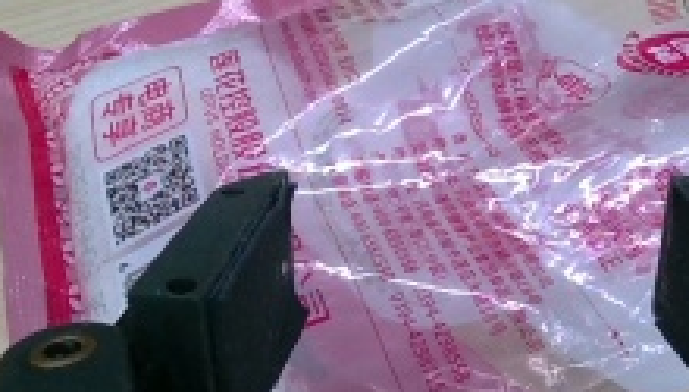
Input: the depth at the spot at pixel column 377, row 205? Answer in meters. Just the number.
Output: 0.148
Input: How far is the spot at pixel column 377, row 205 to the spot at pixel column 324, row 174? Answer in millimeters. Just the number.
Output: 14
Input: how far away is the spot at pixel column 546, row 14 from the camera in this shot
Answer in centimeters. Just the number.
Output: 17.3
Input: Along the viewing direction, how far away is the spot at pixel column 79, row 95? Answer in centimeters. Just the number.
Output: 18.5
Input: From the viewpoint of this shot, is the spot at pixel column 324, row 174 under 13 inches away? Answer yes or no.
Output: yes
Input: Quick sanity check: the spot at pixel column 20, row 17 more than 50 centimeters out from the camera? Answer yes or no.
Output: no
